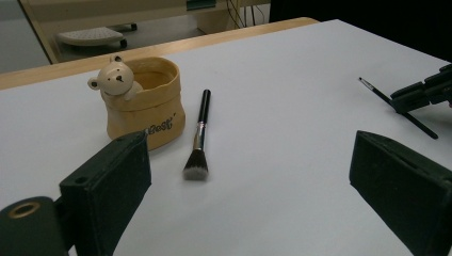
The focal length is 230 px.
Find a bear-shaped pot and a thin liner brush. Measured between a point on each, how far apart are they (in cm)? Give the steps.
Bear-shaped pot: at (143, 101), depth ≈ 21.2 cm
Thin liner brush: at (418, 124), depth ≈ 31.3 cm
Gap across the image ≈ 33.9 cm
Depth gap = 31.3 - 21.2 = 10.1 cm
Straight-line distance = sqrt(gap across the image^2 + depth gap^2) = sqrt(33.9^2 + 10.1^2) = 35.4 cm
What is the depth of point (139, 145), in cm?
8.8
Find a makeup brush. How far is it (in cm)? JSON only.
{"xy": [198, 136], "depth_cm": 26.4}
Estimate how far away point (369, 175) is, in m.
0.08
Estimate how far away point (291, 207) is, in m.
0.22
